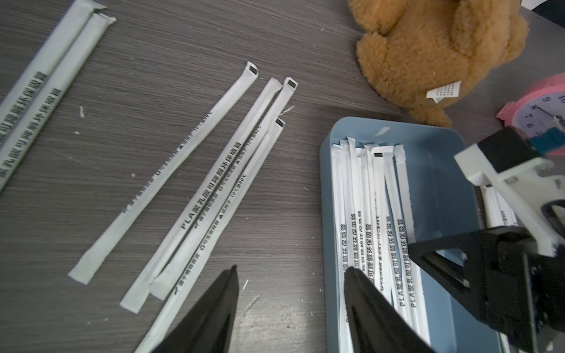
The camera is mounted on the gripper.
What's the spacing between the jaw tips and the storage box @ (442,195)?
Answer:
251 millimeters.
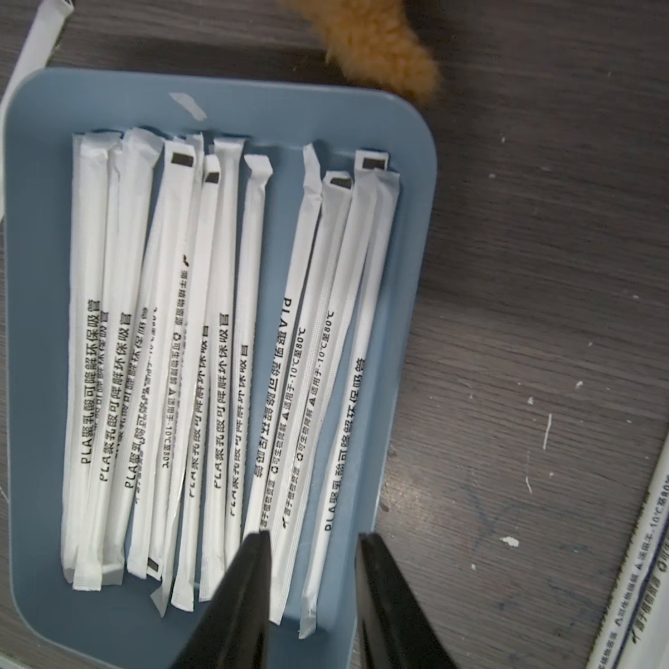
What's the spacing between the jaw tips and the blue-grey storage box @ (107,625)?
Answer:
196 millimeters.
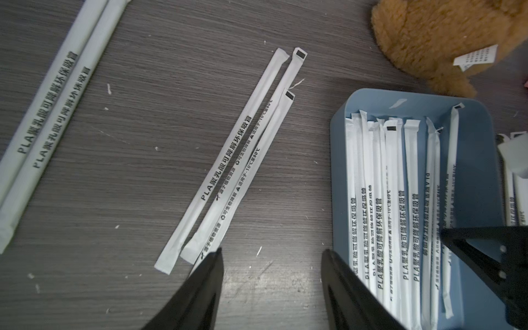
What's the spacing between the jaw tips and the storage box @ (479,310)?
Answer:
272 millimeters.
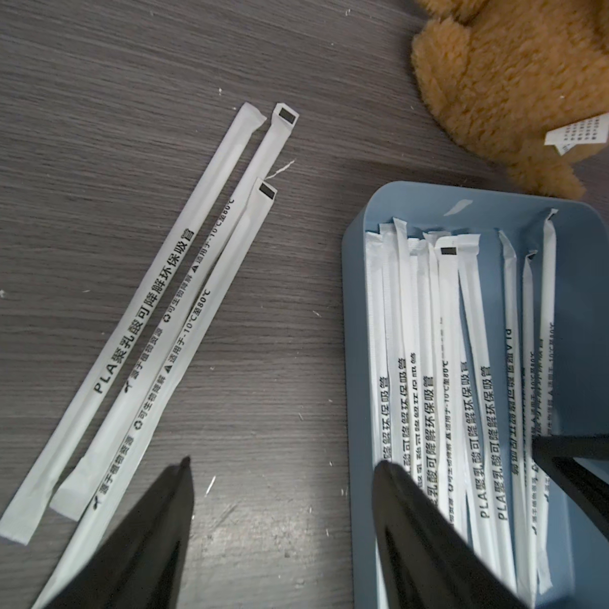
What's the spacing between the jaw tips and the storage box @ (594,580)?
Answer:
265 millimeters.
